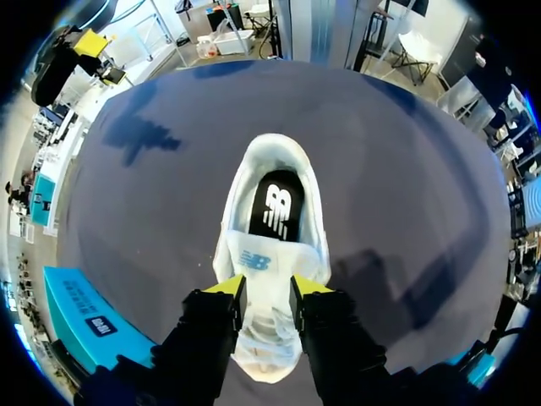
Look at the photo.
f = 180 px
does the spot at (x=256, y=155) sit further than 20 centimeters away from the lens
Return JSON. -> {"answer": false}
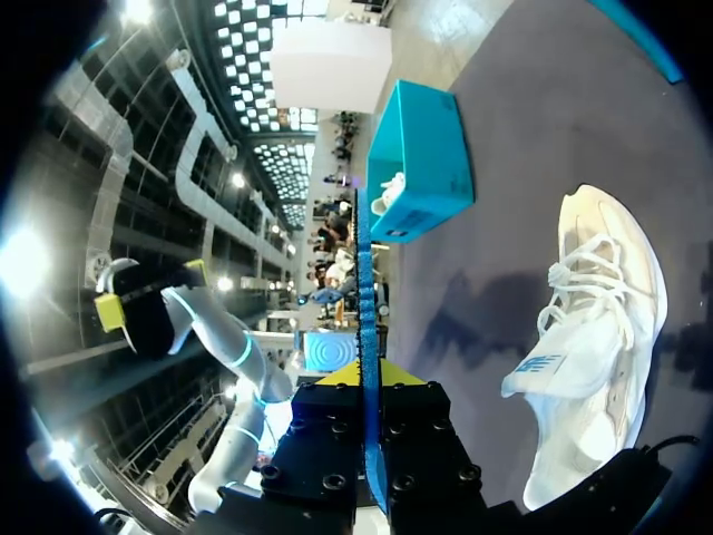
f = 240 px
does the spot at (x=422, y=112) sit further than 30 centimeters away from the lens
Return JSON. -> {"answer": true}
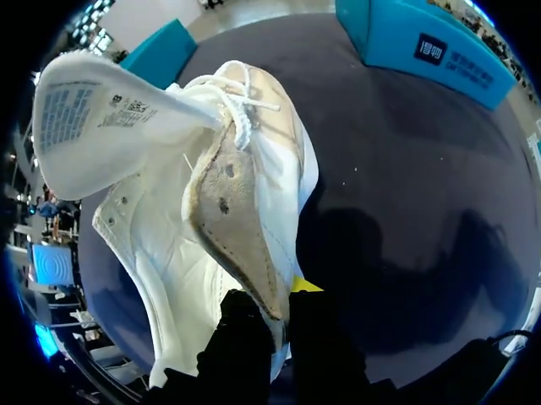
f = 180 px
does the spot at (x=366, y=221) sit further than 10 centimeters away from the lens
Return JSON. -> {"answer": true}
